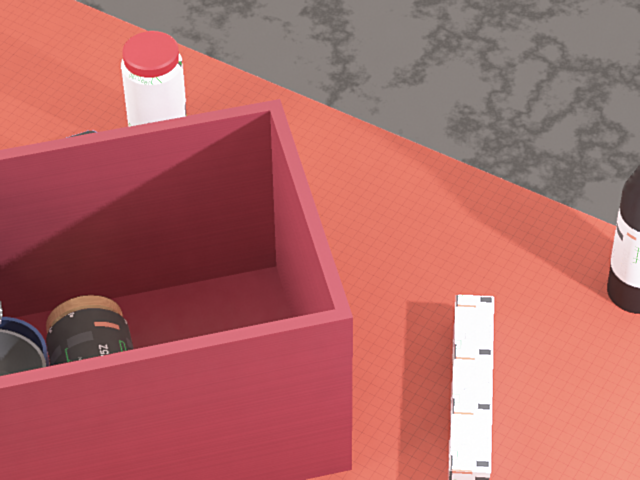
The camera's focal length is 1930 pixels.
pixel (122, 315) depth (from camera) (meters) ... 1.81
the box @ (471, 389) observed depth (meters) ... 1.75
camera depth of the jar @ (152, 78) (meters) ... 1.91
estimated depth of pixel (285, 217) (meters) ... 1.77
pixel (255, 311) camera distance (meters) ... 1.86
